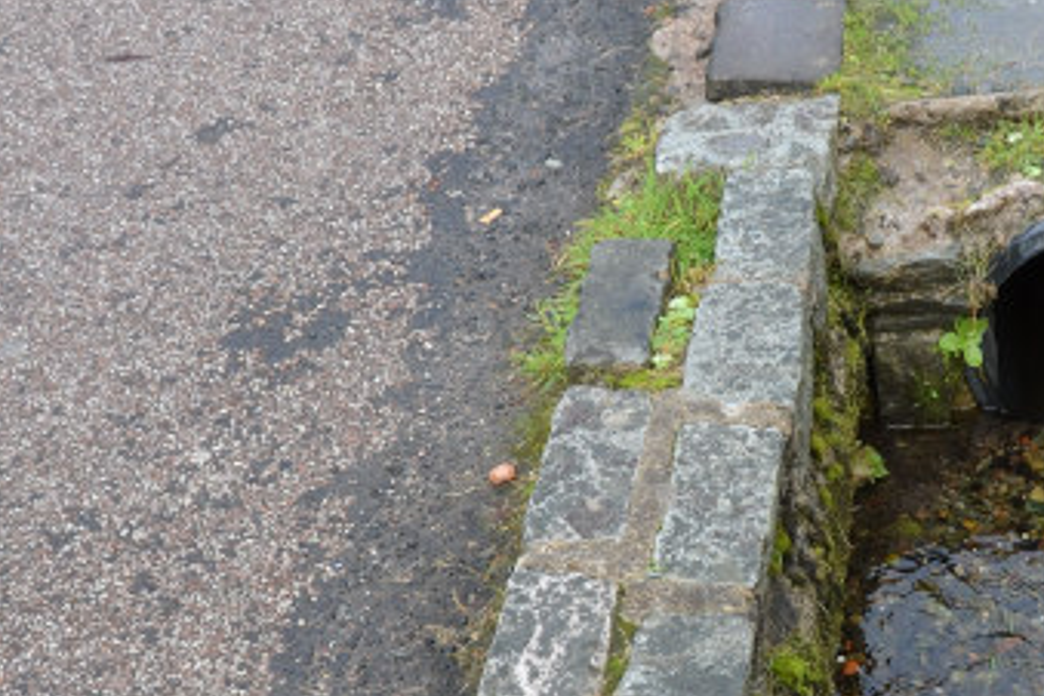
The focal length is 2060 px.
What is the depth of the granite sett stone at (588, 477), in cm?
358.6
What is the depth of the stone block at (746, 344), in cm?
373.8
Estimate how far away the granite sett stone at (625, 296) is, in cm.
392.6
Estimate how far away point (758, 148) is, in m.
4.203
